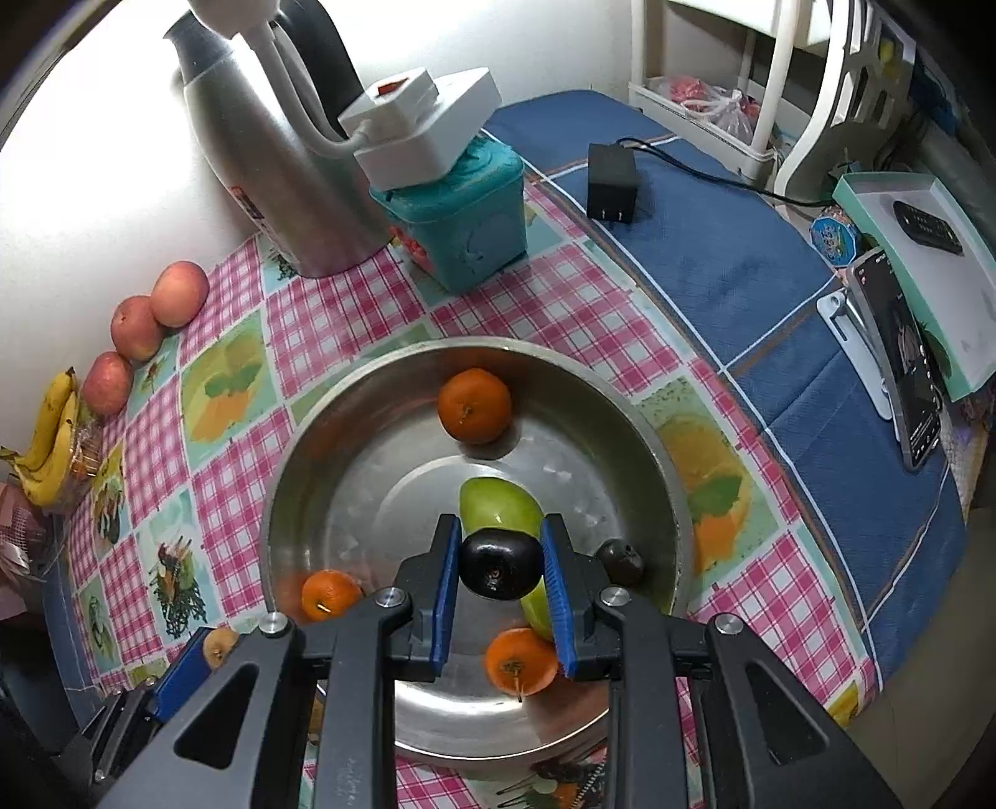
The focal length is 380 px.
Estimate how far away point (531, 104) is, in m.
0.342
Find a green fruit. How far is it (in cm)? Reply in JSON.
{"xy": [489, 501], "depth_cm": 17.7}
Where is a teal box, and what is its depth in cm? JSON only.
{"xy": [461, 226], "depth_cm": 19.5}
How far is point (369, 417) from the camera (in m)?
0.222
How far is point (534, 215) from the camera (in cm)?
27.3
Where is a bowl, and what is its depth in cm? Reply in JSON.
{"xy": [365, 481], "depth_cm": 22.4}
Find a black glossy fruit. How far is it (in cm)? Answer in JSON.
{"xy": [499, 563], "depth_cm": 10.2}
